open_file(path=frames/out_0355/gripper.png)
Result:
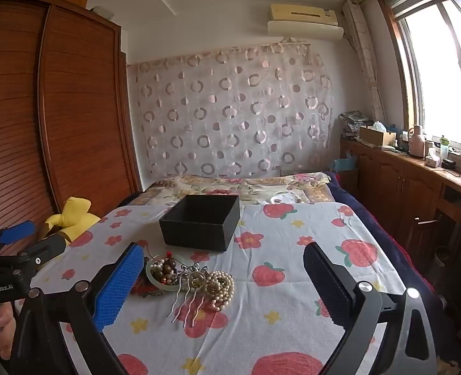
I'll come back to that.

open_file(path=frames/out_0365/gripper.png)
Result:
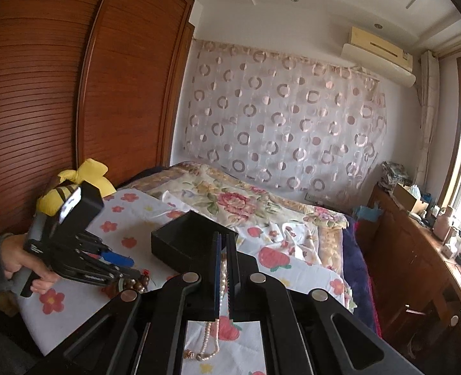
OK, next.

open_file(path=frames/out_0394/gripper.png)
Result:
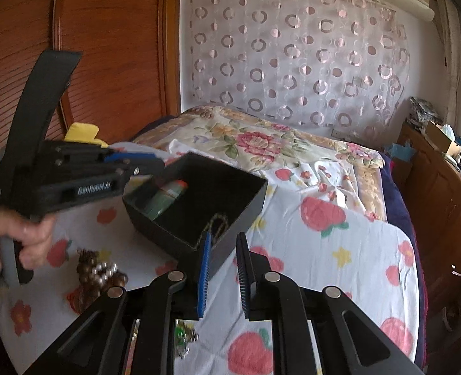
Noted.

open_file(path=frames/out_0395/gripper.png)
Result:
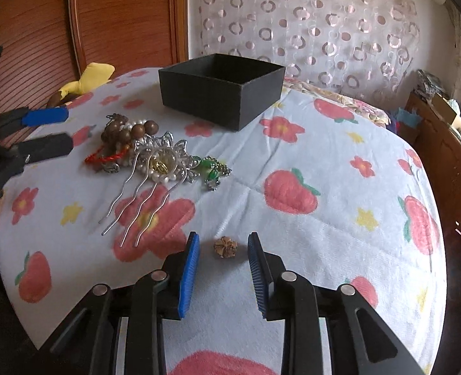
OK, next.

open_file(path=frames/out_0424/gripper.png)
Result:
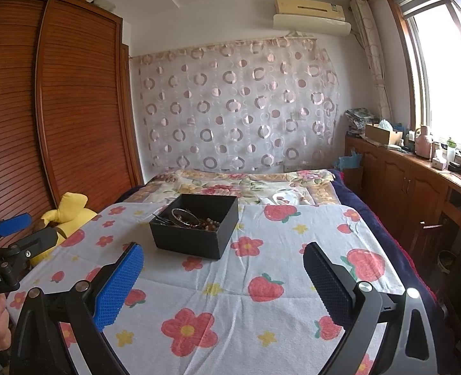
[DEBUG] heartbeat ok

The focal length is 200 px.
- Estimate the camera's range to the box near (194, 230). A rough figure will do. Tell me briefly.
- Close to 29 cm.
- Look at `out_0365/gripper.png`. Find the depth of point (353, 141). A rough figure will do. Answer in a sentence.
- The camera is 174 cm from point (353, 141).
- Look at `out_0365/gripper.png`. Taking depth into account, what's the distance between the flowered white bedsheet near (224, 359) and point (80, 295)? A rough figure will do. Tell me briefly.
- ~25 cm
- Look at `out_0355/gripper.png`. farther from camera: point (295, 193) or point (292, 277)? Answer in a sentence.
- Point (295, 193) sits farther back.
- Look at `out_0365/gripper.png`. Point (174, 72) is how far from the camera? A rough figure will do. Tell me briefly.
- Looks like 123 cm.
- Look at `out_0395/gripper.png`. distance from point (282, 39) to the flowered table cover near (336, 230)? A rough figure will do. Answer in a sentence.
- They're about 206 cm apart.
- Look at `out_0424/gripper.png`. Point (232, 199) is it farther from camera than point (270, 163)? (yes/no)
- No
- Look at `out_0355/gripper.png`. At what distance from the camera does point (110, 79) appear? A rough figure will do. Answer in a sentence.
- It's about 105 cm away.
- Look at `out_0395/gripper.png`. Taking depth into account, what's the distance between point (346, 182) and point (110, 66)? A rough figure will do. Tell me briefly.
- ~80 cm
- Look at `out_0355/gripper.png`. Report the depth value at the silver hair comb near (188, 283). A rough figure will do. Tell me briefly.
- 25 cm.
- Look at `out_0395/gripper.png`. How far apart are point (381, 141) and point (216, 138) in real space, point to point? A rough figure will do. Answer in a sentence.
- It's about 26 cm.
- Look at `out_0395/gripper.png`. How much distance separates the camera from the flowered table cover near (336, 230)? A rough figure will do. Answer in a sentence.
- It's roughly 14 cm from the lens.
